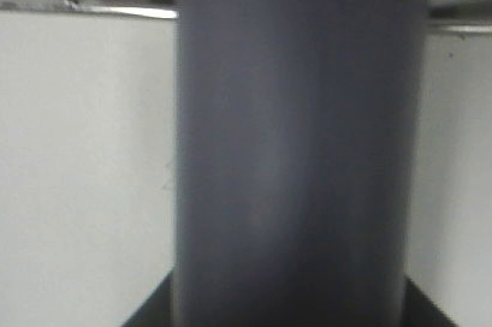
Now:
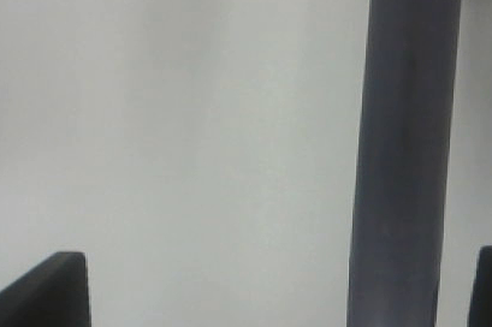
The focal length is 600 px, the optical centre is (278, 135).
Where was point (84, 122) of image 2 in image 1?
out of view
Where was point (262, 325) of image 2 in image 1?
out of view
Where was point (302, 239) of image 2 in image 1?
out of view
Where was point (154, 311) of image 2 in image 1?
out of view
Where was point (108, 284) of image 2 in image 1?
out of view
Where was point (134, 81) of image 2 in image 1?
out of view
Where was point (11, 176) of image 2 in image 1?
out of view
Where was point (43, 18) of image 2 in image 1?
out of view
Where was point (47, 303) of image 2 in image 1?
on the gripper
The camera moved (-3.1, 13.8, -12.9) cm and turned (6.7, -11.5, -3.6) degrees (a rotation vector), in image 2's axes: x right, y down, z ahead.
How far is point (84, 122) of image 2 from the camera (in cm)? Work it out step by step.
Same point in image 1: out of view, so can't triangulate
Estimated depth ≈ 35.6 cm
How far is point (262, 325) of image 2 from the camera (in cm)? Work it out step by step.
Same point in image 1: out of view, so can't triangulate
Estimated depth ≈ 34.7 cm
